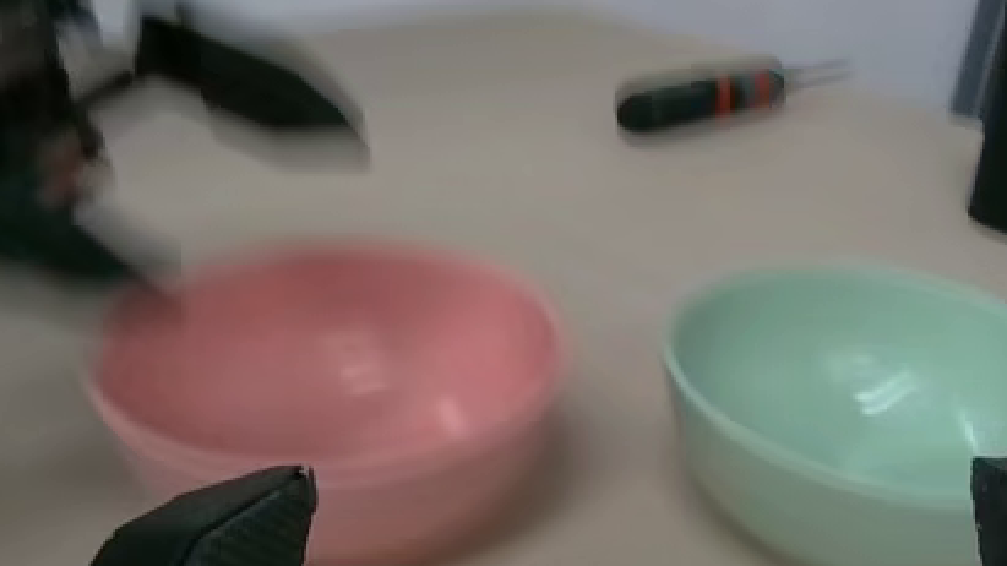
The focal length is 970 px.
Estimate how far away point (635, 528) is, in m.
0.29
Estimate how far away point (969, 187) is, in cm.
57.1
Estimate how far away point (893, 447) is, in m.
0.33
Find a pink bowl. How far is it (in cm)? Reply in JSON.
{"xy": [331, 371], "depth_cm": 33.1}
